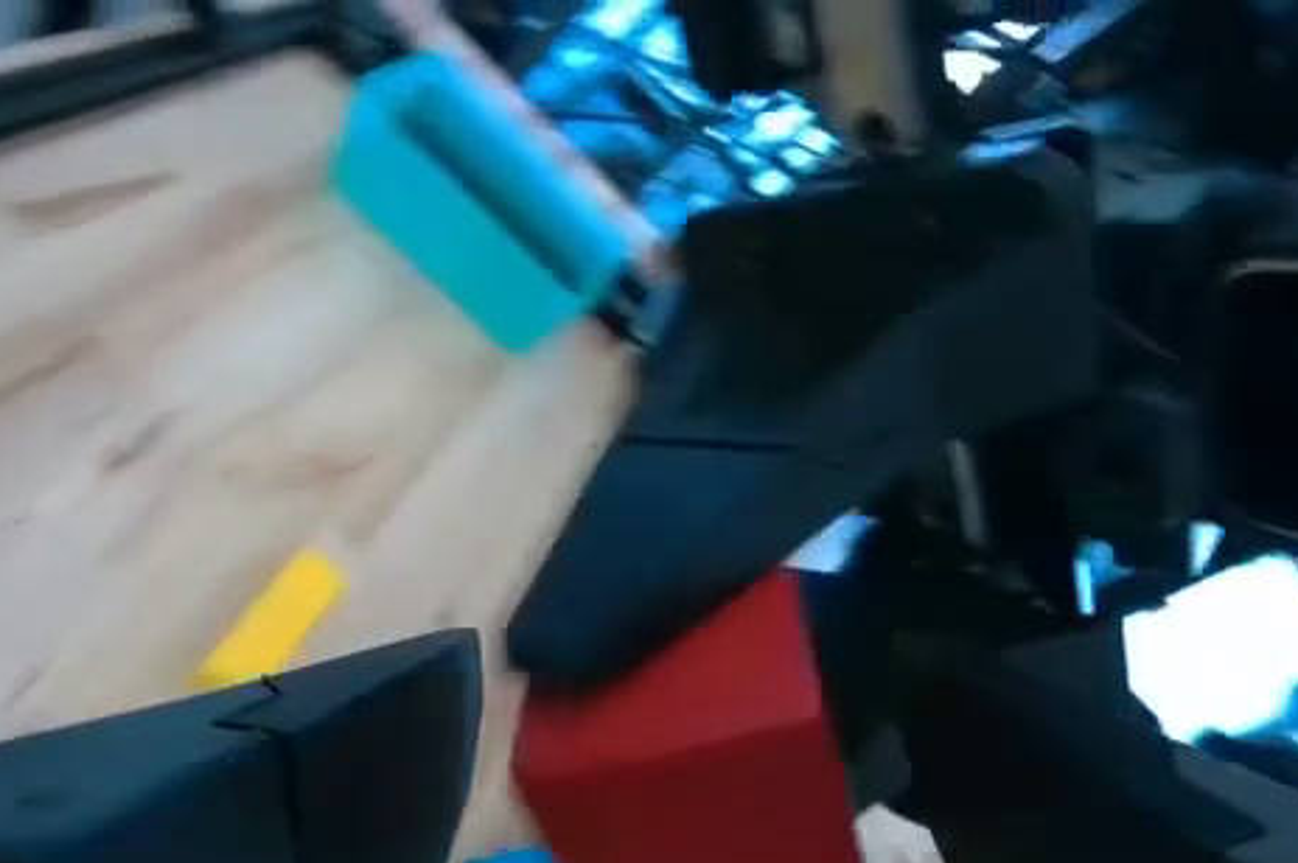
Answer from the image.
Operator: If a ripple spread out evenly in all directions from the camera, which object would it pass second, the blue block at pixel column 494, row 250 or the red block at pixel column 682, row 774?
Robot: the blue block
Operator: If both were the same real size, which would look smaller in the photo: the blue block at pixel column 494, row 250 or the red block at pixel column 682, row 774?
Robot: the blue block
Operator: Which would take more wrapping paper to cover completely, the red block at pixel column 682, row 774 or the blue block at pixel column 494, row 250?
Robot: the blue block
